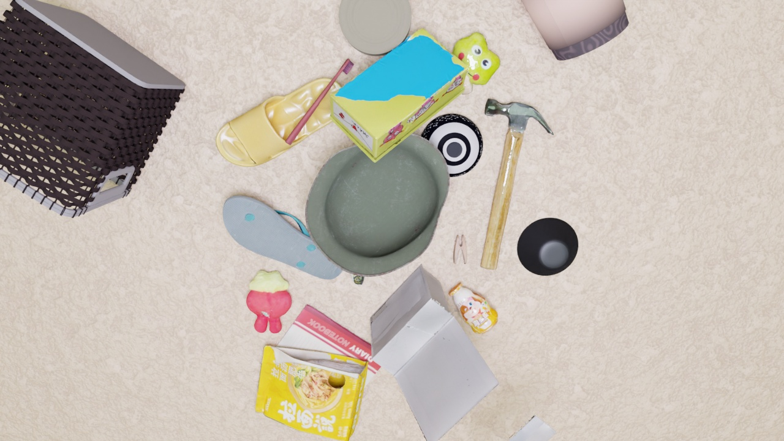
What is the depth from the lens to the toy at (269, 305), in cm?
114.7
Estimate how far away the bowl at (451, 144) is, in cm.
105.0
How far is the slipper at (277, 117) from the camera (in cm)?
103.5
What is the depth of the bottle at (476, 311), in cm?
114.2
